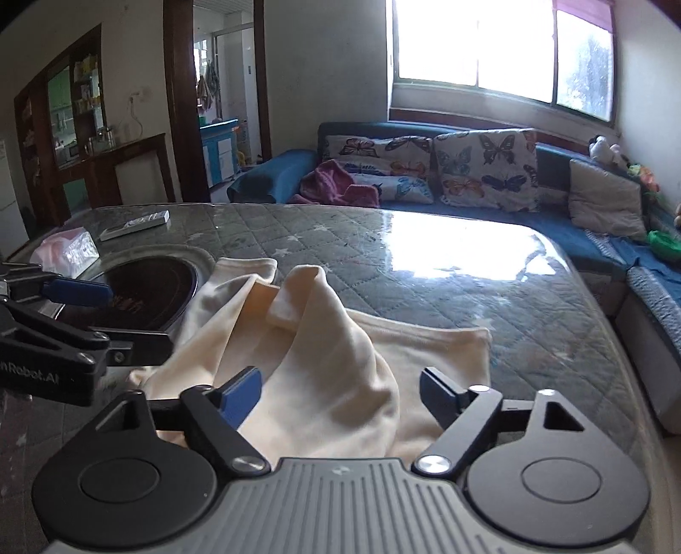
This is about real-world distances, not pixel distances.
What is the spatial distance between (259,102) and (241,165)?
2108mm

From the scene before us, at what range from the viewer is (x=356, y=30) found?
55.18 inches

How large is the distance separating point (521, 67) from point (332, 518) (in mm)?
2947

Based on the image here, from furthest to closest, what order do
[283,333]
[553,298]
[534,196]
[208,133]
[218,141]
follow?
[218,141], [208,133], [534,196], [553,298], [283,333]

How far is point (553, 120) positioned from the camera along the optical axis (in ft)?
6.038

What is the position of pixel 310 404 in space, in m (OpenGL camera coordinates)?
(-0.021, -0.075, -0.207)

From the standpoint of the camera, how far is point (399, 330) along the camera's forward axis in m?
0.266

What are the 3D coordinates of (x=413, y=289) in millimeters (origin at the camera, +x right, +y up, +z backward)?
(76, 5, -328)

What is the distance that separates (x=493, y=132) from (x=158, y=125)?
2.381 metres

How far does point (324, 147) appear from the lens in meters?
1.698

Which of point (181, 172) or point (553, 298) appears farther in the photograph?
point (181, 172)

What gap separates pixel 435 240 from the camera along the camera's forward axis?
0.423 meters

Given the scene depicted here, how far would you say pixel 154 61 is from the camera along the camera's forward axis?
1.606 m

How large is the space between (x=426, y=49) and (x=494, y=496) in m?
2.803

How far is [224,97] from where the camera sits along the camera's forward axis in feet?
11.032

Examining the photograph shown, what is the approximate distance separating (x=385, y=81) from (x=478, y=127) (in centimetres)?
73.3

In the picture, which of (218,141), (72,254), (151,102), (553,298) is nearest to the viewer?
(553,298)

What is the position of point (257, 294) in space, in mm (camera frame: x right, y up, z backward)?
(-74, 1, -277)

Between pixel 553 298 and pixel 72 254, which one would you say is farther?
pixel 72 254

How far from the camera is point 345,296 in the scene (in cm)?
32.1

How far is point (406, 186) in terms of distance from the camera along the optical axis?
1.505 metres

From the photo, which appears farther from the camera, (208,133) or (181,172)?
(208,133)

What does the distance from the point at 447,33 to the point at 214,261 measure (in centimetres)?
265.8
